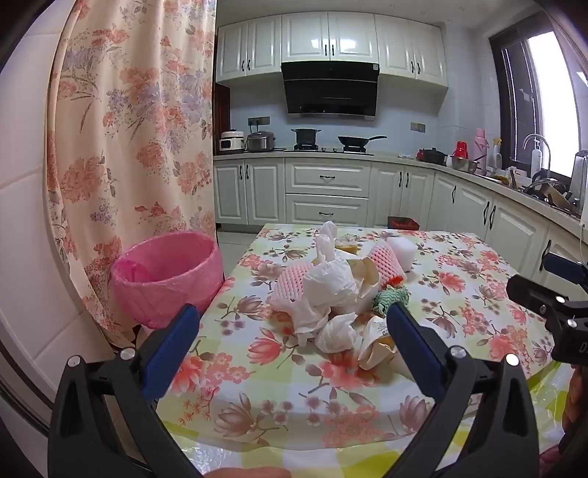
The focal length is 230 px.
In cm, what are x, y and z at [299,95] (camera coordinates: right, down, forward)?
(6.4, -143.8, 189.1)

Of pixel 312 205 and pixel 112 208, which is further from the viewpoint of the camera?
pixel 312 205

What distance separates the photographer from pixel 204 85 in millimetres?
650

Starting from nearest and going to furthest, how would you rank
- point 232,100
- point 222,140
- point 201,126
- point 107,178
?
point 107,178, point 201,126, point 222,140, point 232,100

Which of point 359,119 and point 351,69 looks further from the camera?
point 359,119

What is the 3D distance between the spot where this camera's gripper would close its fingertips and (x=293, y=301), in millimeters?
207

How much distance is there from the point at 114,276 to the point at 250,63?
7.479 ft

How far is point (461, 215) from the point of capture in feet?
3.871

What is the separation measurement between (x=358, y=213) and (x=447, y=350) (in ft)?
6.350

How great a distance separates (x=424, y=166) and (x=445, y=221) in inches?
20.10

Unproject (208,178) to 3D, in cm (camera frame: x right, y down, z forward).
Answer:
(-32.6, -24.6, 81.0)

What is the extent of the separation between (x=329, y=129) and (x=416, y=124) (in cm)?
95.9

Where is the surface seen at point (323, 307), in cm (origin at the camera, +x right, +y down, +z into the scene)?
(4.4, 9.4, 31.6)

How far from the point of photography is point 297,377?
0.258 m

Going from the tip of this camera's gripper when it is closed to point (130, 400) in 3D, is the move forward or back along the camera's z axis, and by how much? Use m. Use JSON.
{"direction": "back", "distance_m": 0.090}

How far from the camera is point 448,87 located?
1.398m

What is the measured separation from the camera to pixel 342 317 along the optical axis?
0.934 ft

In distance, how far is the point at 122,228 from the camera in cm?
45.2

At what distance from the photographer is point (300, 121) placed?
217.1 centimetres

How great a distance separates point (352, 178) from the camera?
1.805 metres

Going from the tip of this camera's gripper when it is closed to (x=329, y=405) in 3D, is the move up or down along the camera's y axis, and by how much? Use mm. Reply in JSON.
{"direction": "down", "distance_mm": 159}

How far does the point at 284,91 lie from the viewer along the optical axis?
2.055 metres

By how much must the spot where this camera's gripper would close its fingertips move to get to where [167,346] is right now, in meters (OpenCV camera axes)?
(-0.051, 0.008, -0.055)

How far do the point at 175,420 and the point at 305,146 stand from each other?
2.128 meters

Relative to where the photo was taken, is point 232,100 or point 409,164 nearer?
point 409,164

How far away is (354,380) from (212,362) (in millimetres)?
194

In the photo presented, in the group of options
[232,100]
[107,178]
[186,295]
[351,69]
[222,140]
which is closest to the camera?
[186,295]
